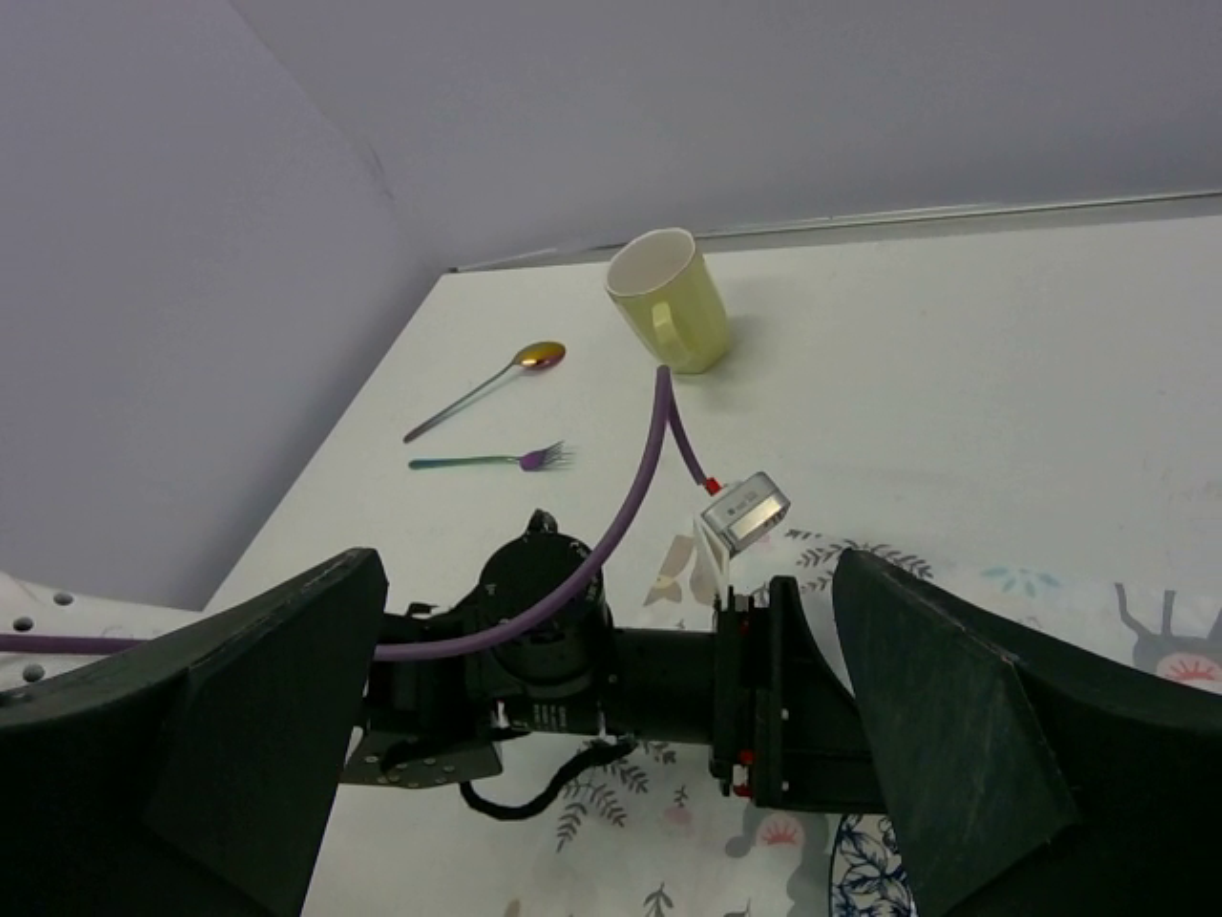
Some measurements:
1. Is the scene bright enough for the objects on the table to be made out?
Yes, the scene is lit well enough to make out the objects on the table.
2. How long is the mug at (669, 297) in actual size?
About 0.13 metres, I think.
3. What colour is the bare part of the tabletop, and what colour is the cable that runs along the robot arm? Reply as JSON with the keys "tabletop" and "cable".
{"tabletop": "white", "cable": "purple"}
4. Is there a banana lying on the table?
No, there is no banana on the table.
